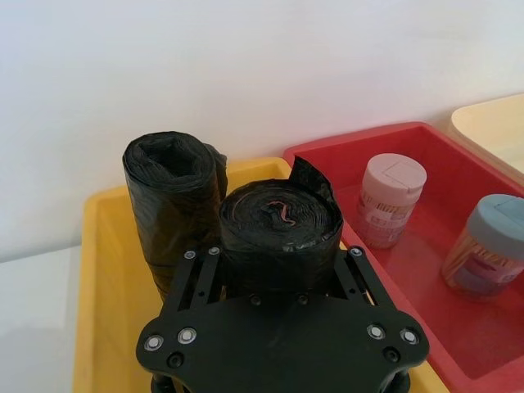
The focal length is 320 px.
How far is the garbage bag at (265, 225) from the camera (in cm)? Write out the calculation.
True size ≈ 4.9 cm
Opposite edges: (220, 227), (342, 223)
Apparent size = √((342 - 220)² + (227 - 223)²) = 122 px
Depth = focal length × true size / apparent size = 320 × 4.9 / 122 = 12.9 cm
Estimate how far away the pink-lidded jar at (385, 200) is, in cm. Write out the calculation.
True size ≈ 4.8 cm
Opposite edges: (361, 191), (412, 211)
Apparent size = √((412 - 361)² + (211 - 191)²) = 55 px
Depth = focal length × true size / apparent size = 320 × 4.8 / 55 = 27.9 cm
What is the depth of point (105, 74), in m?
0.22
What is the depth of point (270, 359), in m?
0.10
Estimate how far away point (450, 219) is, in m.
0.36
